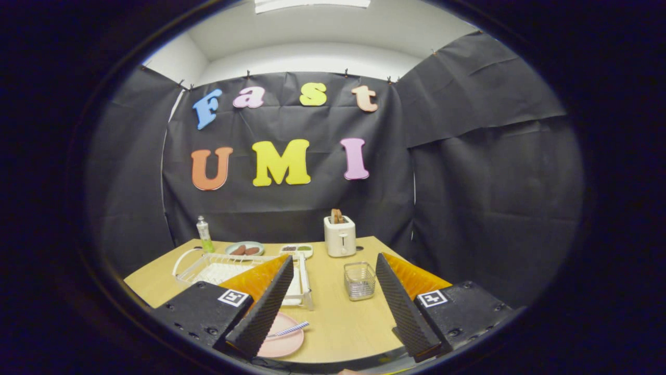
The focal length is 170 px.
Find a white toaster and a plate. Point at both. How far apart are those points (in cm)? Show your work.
White toaster: at (338, 232), depth ≈ 67.7 cm
Plate: at (251, 244), depth ≈ 78.5 cm
Difference in the image plane ≈ 49.6 cm
Depth difference = 78.5 - 67.7 = 10.8 cm
Total distance = sqrt(difference in the image plane^2 + depth difference^2) = sqrt(49.6^2 + 10.8^2) = 50.8 cm
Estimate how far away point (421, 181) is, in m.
1.020
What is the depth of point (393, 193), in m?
1.091
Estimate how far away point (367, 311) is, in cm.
30.5
